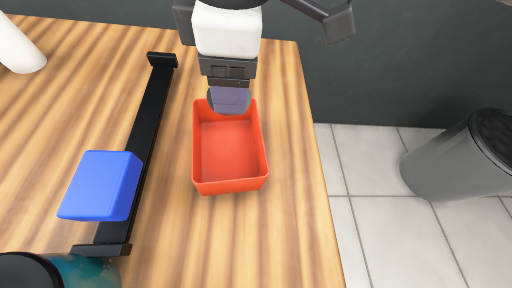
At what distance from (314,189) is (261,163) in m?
0.136

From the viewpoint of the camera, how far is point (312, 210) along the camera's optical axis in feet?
1.270

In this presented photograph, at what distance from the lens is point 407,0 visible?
776mm

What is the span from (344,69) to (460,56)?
1.996 feet

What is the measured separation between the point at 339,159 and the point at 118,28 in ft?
4.666

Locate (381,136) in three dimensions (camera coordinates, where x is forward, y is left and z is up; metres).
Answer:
(1.565, -1.049, 0.063)

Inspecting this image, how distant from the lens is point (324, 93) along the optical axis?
4.092 feet

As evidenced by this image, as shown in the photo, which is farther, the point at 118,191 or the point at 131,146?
the point at 131,146

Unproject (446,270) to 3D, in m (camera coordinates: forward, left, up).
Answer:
(1.130, -1.150, -0.764)

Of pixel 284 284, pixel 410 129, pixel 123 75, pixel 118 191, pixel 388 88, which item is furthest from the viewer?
pixel 410 129

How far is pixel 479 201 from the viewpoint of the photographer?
1.378 metres

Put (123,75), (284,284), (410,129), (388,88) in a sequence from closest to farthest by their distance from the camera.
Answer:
(284,284)
(123,75)
(388,88)
(410,129)

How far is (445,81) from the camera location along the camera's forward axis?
3.863 ft

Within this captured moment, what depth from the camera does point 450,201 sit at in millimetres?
1243

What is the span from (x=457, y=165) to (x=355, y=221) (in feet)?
2.074

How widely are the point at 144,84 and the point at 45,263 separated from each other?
1.351 feet

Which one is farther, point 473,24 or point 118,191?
point 473,24

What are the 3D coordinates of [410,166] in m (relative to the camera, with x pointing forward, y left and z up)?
(1.319, -1.088, -0.159)

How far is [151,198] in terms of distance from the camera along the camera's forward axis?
36.3cm

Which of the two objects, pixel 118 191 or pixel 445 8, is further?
pixel 445 8

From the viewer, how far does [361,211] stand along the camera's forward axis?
1.243 meters

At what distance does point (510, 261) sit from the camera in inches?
47.16

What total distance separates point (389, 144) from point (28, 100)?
1962 mm
